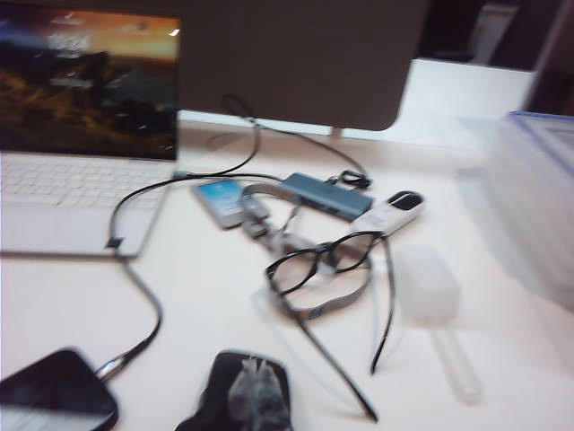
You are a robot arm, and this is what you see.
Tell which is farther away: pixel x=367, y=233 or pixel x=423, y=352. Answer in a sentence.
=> Pixel x=367, y=233 is further.
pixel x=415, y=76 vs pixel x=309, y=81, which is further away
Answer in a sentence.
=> It's pixel x=415, y=76.
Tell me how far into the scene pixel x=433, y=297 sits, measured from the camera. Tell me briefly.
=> Depth: 15 in.
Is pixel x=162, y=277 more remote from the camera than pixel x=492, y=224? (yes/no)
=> No
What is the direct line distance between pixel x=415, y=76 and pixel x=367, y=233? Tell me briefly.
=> Looks like 36 in.
